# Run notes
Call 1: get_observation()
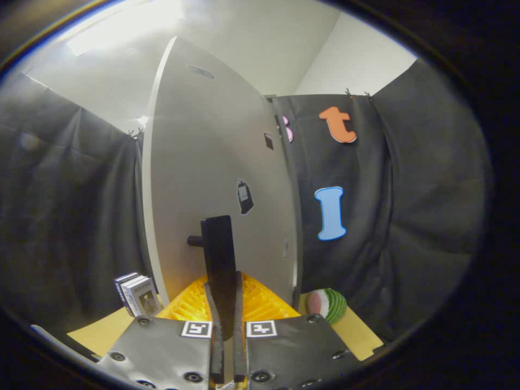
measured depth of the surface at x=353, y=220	830 millimeters
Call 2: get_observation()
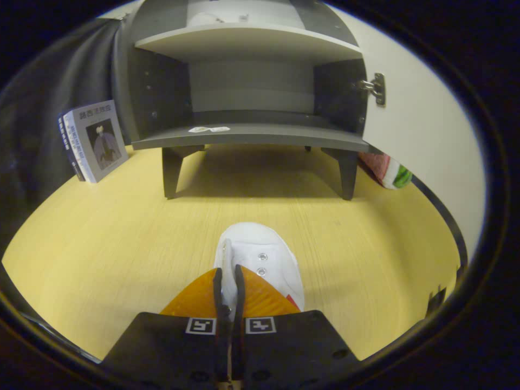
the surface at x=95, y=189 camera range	307 millimeters
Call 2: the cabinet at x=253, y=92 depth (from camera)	414 millimeters
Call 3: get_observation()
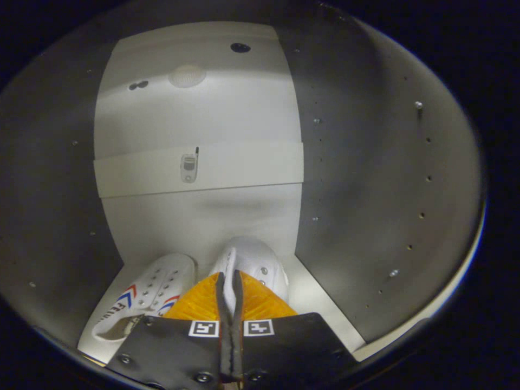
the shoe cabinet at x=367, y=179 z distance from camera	149 millimeters
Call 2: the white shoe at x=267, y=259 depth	158 millimeters
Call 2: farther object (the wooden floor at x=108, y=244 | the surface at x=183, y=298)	the wooden floor at x=108, y=244
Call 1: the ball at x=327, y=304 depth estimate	519 millimeters
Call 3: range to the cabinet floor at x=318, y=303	189 millimeters
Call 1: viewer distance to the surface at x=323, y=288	838 millimeters
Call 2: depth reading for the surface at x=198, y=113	387 millimeters
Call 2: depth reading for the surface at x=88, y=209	242 millimeters
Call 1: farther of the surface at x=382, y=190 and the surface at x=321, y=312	the surface at x=382, y=190
